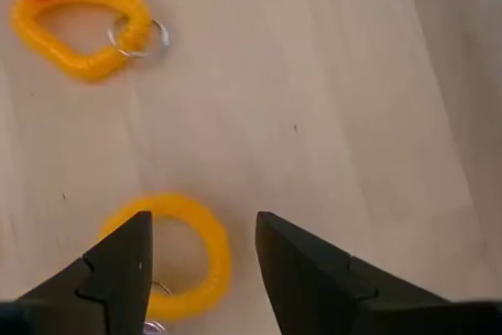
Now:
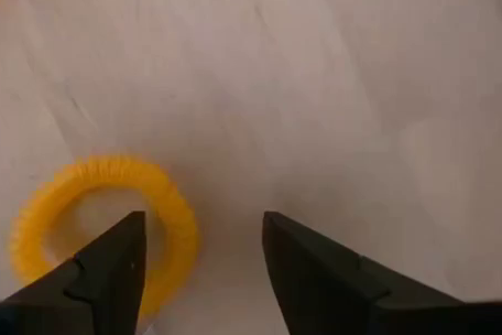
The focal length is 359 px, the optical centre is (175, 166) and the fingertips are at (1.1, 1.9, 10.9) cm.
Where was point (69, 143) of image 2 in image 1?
[144, 190]
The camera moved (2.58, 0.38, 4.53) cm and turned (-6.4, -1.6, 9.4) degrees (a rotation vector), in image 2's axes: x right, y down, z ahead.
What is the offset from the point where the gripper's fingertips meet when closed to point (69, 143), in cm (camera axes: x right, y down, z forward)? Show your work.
Match in image 1: (144, 190)
Lens distortion: small
Corrected for the turn = (144, 190) rotated by (6.4, 1.6, -9.4) degrees = (155, 154)
Disparity in x = 155 - 69 = 86 px
Pixels from centre = 155 - 175 = -20 px
Depth = (focal length · move right - pixels from centre · move ahead) / disparity = (359 · 2.58 - (-20) · 4.53) / 86 = (926.22 - (-90.6)) / 86 = 1016.82 / 86 = 11.8 cm
Right of the camera = (x - centre x) · depth / focal length = (69 - 175) · 11.8 / 359 = -3.5 cm
Down from the camera = (y - centre y) · depth / focal length = (143 - 166) · 11.8 / 359 = -0.8 cm
Offset = (right, down, depth) - fingertips = (-3.5, -0.8, 11.8) - (1.1, 1.9, 10.9) = (-4.6, -2.7, 0.9) cm
Would the fingertips close on that exact spot? no
